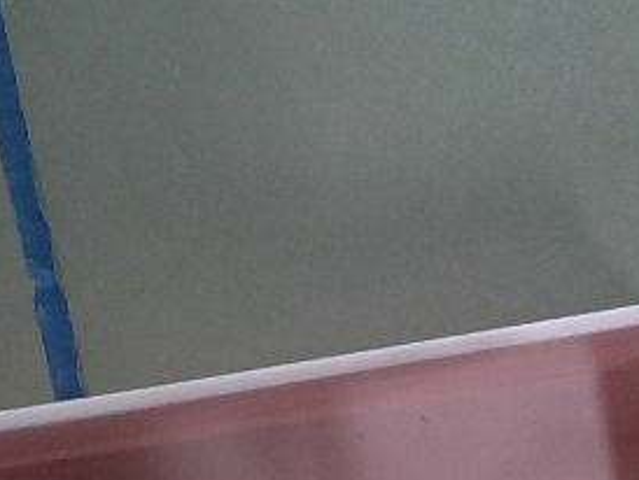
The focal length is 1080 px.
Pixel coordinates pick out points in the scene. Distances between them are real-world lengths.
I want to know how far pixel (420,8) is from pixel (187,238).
About 10.2 cm

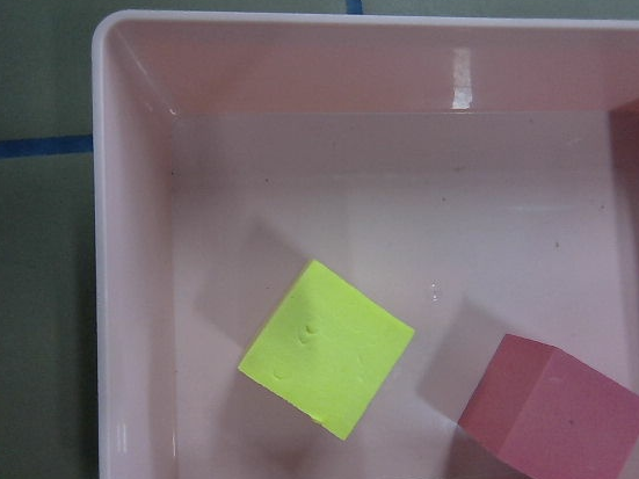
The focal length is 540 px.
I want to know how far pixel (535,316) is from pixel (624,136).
About 13.3 cm

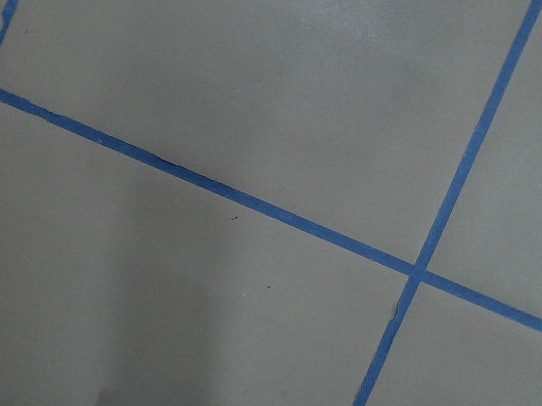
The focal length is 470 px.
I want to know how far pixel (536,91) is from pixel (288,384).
About 32.1 cm

